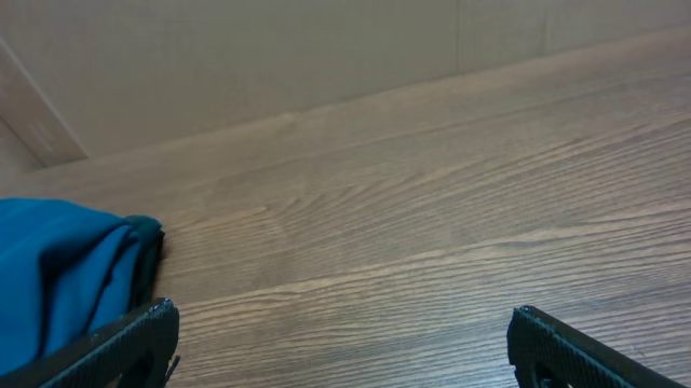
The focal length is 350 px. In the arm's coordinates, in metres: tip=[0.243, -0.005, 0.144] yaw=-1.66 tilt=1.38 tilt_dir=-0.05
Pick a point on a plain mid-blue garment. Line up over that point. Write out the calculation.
Plain mid-blue garment: at (68, 243)
Where the gripper would land: below the image
Gap right in the image ≈ -0.216 m
Gap up in the image ≈ 0.121 m
Image right, in the arm's axes = (cos(yaw), sin(yaw)) = (cos(-1.66), sin(-1.66)) = (-0.089, -0.996)
Image up, in the arm's axes = (-sin(yaw), cos(yaw)) = (0.996, -0.089)
Move = gap right × image right + gap up × image up = -0.216 × (-0.089, -0.996) + 0.121 × (0.996, -0.089) = (0.140, 0.204) m
Goal = tip + move = (0.243, -0.005) + (0.140, 0.204) = (0.383, 0.199) m
Length of the move = √(0.140² + 0.204²) = 0.247 m
Lined up already (within 0.02 m)? 0.247 ≥ 0.02, so no
